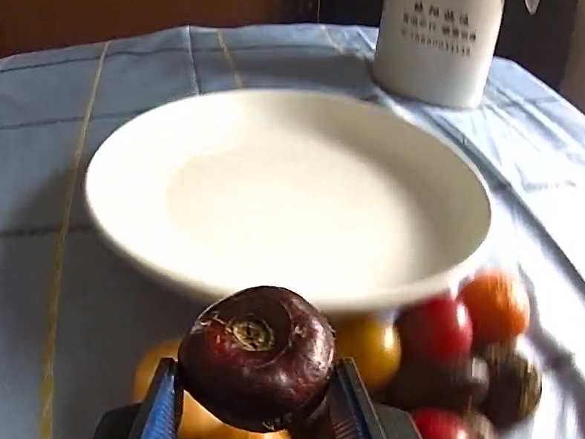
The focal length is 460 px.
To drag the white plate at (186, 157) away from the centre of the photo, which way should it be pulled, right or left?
left
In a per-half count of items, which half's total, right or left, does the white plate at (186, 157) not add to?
right
